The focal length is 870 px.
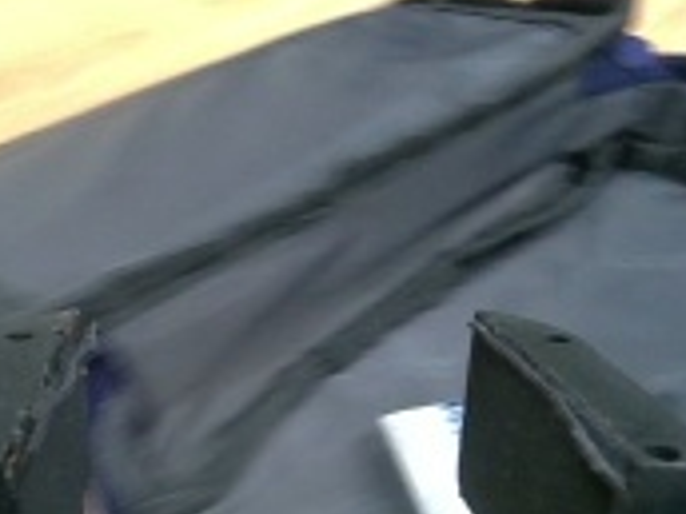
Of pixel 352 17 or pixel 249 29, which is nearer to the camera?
pixel 352 17

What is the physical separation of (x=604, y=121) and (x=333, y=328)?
0.106 meters

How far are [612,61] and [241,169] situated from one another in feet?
0.371

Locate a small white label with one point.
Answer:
(440,496)

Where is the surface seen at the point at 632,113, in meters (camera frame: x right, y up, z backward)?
(0.080, 0.040, -0.266)

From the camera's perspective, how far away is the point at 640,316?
0.759 feet

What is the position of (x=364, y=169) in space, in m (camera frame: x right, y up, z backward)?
(0.004, 0.020, -0.202)

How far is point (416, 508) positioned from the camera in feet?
0.610

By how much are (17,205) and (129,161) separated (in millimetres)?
31

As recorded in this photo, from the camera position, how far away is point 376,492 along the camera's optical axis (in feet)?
0.615

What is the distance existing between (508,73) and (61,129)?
0.382 ft

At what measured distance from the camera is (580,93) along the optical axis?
25.0cm

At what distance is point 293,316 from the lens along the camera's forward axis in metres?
0.202

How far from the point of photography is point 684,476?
2.90 inches

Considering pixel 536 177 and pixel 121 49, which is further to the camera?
pixel 121 49

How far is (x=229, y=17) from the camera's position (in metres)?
0.320

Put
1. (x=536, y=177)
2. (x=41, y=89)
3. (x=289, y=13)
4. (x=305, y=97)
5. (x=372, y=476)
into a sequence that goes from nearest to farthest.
(x=372, y=476) → (x=305, y=97) → (x=536, y=177) → (x=41, y=89) → (x=289, y=13)

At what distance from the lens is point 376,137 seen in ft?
0.676
